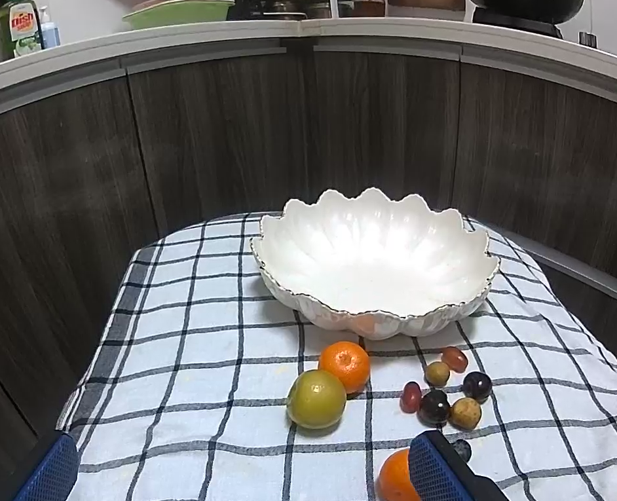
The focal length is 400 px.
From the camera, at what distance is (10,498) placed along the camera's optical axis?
0.055 m

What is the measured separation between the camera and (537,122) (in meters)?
0.616

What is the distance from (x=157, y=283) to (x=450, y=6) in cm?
119.2

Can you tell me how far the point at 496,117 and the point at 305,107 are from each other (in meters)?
0.463

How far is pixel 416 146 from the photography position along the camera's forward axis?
0.808m

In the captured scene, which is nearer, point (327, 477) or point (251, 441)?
point (327, 477)

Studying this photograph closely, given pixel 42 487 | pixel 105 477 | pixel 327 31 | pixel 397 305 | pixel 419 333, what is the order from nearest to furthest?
pixel 42 487 → pixel 105 477 → pixel 419 333 → pixel 397 305 → pixel 327 31

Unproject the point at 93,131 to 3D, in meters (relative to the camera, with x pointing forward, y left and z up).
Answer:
(0.571, 0.338, 0.209)

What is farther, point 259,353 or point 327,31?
point 327,31

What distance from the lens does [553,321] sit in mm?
417

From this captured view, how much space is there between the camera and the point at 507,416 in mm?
309

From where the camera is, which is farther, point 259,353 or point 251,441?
point 259,353

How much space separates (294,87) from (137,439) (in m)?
0.837

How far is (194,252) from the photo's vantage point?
1.841 ft

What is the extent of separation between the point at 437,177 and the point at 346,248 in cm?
36.8

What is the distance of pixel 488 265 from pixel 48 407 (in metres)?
0.783

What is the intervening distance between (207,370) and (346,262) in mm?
244

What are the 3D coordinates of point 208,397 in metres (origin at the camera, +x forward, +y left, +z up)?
(0.331, 0.087, -0.130)

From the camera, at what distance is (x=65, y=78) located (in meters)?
0.504

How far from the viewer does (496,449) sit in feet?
0.917

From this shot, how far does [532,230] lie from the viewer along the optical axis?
0.703 metres

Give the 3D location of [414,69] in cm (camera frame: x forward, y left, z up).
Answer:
(73.5, -22.1, 36.6)

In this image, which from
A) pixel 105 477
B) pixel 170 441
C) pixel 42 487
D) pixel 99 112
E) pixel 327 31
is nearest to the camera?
pixel 42 487
